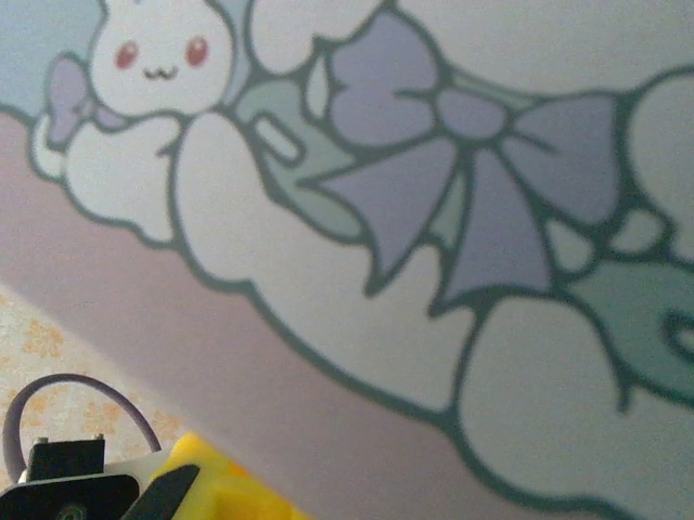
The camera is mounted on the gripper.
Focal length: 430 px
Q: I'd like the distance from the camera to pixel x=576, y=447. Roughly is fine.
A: 5 cm
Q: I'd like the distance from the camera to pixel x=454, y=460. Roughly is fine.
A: 5 cm
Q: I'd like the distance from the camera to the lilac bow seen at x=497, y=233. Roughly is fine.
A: 5 cm
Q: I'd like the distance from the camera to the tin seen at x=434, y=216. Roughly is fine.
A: 5 cm
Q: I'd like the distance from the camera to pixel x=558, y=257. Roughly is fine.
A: 5 cm
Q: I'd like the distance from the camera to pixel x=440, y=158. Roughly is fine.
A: 5 cm
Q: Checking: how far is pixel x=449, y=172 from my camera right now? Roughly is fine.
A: 5 cm
